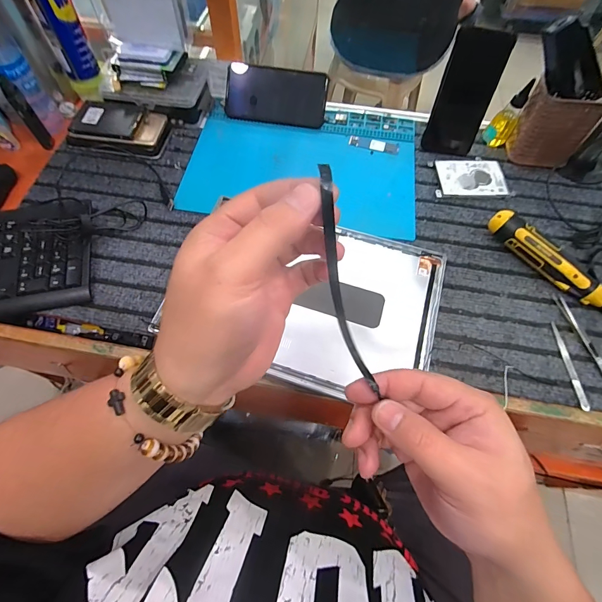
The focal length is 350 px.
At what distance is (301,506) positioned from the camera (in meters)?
0.407

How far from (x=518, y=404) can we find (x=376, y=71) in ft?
3.939

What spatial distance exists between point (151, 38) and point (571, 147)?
0.636m

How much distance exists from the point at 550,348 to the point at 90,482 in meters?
0.480

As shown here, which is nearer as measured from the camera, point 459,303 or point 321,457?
point 459,303

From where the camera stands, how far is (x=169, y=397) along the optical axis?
191 millimetres

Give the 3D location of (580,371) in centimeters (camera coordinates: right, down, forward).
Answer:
(32.0, 8.1, 41.8)

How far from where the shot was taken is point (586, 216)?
51.5 centimetres

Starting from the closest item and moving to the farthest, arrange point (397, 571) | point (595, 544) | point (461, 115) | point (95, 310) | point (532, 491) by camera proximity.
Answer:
1. point (532, 491)
2. point (397, 571)
3. point (95, 310)
4. point (461, 115)
5. point (595, 544)

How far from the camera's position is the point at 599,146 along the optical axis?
1.733 ft

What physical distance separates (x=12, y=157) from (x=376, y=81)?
3.770 ft

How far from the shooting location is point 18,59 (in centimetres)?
47.3

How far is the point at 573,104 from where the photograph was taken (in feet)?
1.542

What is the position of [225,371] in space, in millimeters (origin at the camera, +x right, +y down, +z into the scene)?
(-43, 39, 196)

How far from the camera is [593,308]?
45.0 cm

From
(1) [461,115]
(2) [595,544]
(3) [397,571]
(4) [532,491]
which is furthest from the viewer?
(2) [595,544]

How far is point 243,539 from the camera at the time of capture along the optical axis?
0.328 m

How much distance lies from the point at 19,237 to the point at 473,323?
0.589 metres

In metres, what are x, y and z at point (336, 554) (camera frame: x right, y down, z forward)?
(0.033, 0.242, 0.345)

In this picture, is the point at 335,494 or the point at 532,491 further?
the point at 335,494

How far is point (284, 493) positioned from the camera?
425mm

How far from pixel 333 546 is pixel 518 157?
583 millimetres

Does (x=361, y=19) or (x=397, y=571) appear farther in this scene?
(x=361, y=19)
